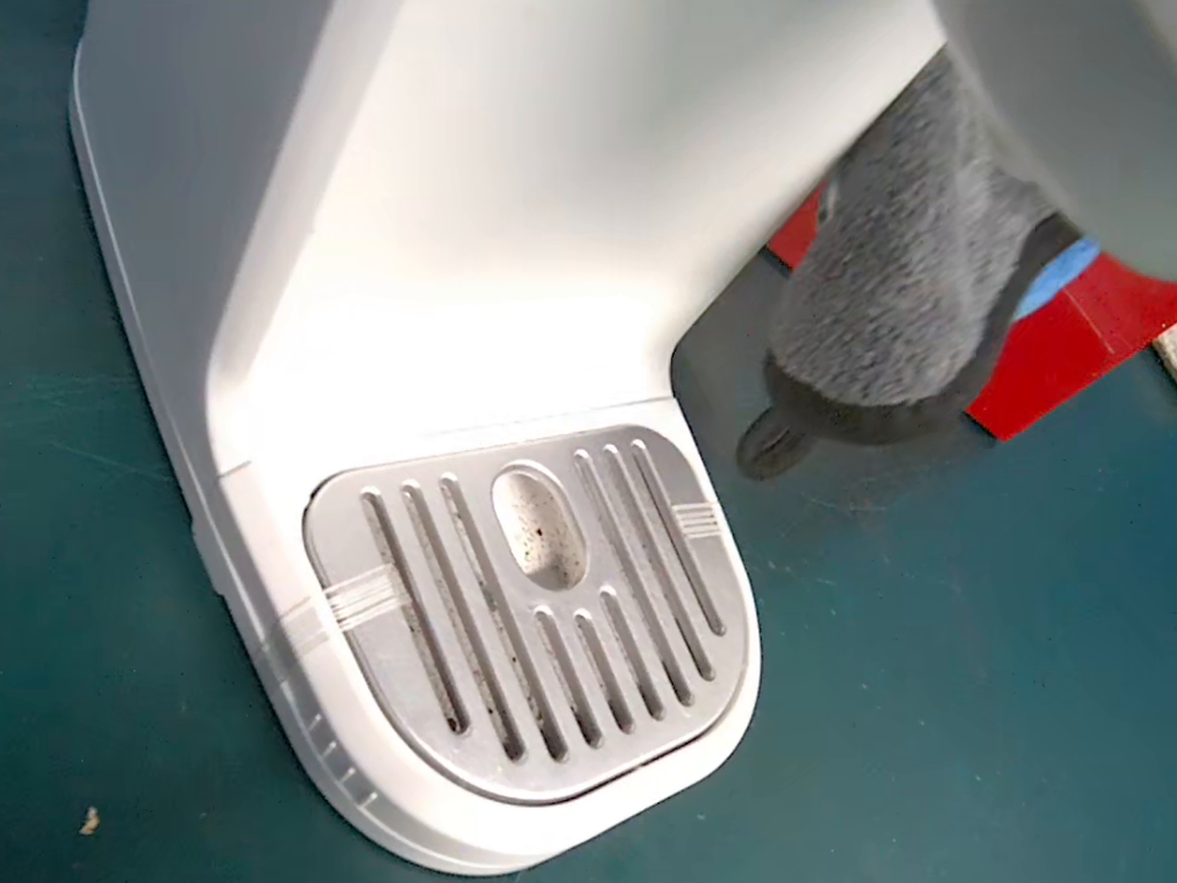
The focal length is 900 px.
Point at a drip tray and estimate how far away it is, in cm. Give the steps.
Position in the image: (532, 576)
Edge pixels: (504, 446), (569, 797)
Apparent size = sqrt((569 - 504)^2 + (797 - 446)^2) = 357 px
Actual size: about 6.7 cm
Distance = focal length * actual size / apparent size = 900 * 6.7 / 357 = 16.9 cm
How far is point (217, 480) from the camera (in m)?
0.16
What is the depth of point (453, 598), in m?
0.17
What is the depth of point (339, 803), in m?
0.16
